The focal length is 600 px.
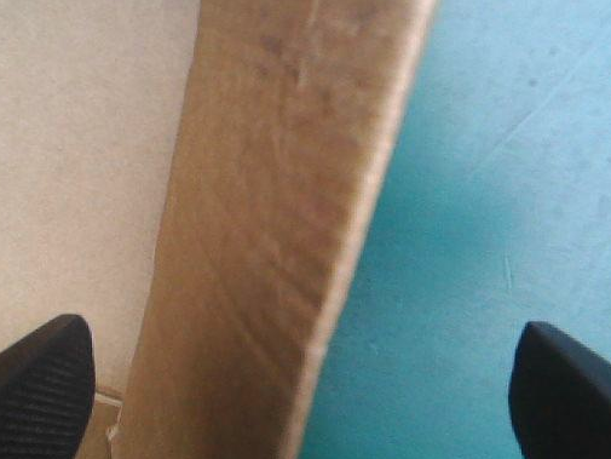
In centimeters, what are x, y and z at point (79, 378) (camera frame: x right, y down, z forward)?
(-4.3, 2.8, 11.4)

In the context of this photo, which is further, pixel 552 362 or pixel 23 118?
pixel 23 118

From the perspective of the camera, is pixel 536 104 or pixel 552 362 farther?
pixel 536 104

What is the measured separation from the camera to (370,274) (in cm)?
18.8

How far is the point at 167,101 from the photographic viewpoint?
180 millimetres

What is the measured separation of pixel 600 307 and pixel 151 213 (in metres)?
0.140

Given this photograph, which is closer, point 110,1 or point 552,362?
point 552,362

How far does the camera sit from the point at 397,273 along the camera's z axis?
7.35 inches

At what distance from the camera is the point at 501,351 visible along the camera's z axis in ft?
0.619

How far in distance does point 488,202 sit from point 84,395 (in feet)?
0.394

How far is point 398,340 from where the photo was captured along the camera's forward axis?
19.3 centimetres

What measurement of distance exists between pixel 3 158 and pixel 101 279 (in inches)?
1.96

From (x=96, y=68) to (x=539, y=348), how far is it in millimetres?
145

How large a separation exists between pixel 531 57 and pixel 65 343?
13.7 centimetres

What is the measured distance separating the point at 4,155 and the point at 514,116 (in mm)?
158

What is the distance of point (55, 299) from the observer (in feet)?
0.665

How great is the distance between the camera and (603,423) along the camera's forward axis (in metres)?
0.092

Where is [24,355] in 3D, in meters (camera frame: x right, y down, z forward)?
(-0.046, 0.020, 0.099)

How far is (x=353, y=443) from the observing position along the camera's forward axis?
20.5cm

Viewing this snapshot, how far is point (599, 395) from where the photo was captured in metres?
0.093

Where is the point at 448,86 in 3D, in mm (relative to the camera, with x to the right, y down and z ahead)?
(41, -41, 169)
